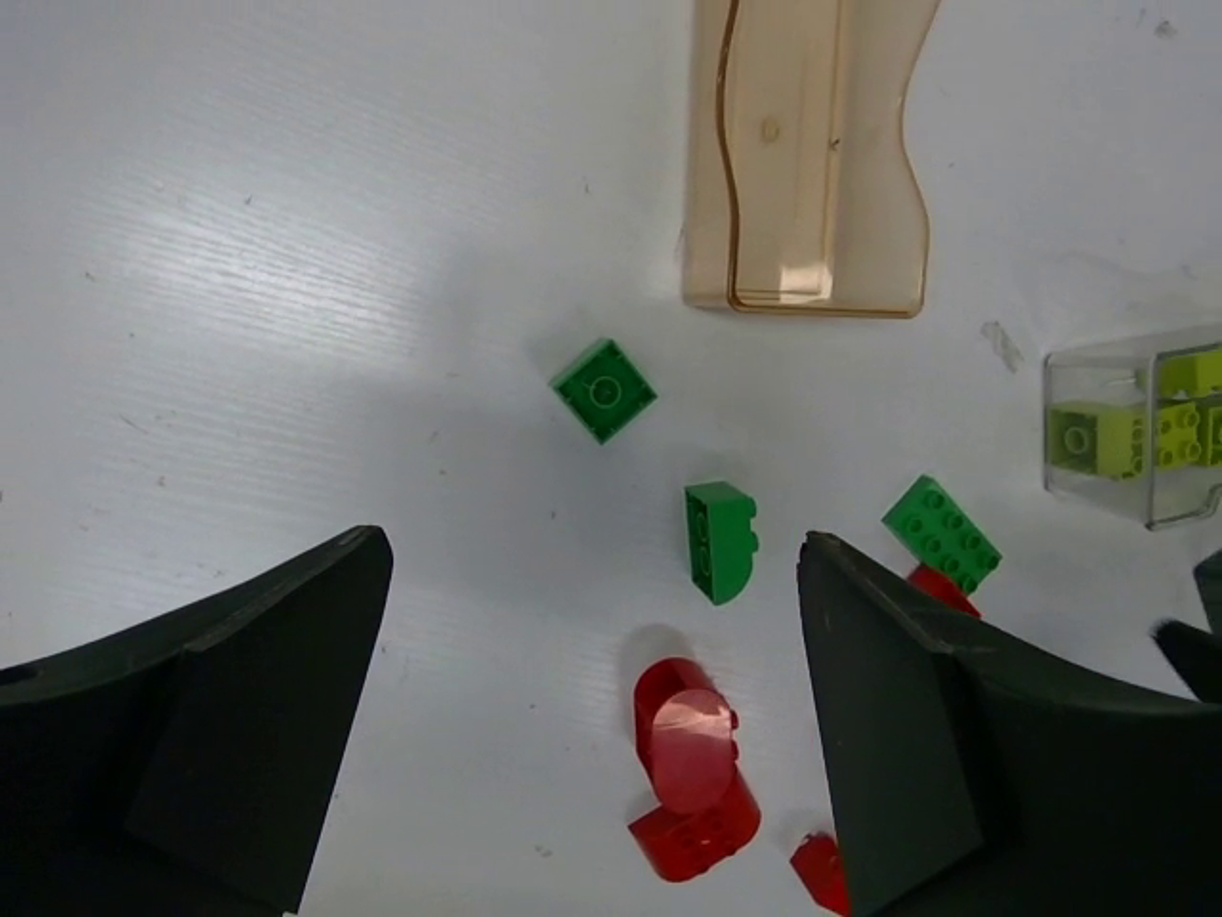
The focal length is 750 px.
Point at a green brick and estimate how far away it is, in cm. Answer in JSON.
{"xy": [600, 386], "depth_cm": 31.1}
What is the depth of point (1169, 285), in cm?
38.5
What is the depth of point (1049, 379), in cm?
37.8
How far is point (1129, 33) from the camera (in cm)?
35.3
